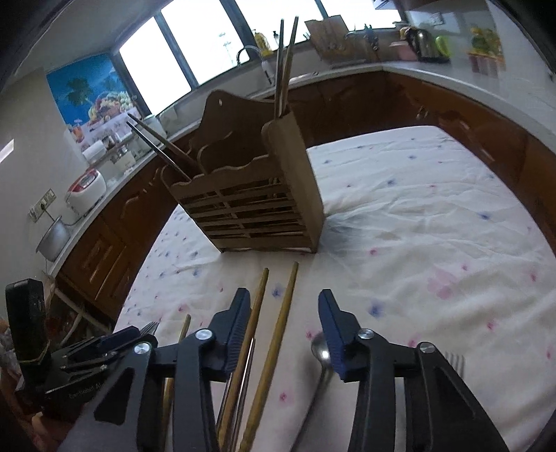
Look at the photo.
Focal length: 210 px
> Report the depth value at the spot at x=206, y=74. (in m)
about 1.434 m
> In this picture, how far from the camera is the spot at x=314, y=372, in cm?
about 14.2 cm
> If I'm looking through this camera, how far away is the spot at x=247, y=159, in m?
about 0.222 m
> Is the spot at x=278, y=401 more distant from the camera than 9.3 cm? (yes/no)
yes
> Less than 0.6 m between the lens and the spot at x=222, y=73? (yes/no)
no
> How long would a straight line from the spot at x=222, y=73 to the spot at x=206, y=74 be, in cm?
about 26.5 cm
